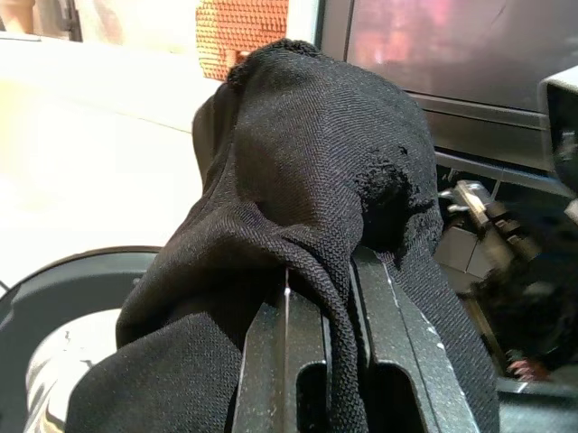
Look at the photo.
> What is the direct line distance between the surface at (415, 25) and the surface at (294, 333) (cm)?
Approximately 30.6 cm
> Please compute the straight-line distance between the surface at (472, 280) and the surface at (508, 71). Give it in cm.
Approximately 18.9 cm
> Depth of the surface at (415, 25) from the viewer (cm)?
Approximately 29.5 cm
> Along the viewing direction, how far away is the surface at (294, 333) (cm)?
Approximately 7.8 cm
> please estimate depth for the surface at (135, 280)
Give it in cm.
Approximately 37.0 cm
